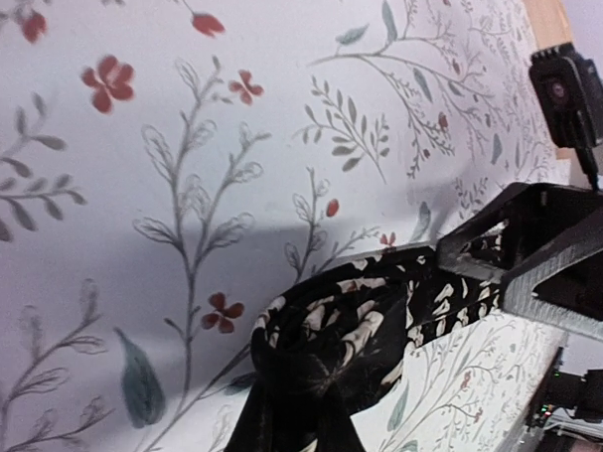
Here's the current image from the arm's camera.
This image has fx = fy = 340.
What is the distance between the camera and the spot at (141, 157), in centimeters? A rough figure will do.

I'd say 9 cm.

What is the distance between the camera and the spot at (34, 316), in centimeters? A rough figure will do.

I'd say 7 cm.

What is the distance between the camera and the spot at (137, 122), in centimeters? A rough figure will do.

I'd say 9 cm.

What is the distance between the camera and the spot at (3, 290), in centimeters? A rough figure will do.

I'd say 6 cm.

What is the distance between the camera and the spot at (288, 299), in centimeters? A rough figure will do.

I'd say 10 cm.

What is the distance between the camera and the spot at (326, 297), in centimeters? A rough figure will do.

I'd say 11 cm.

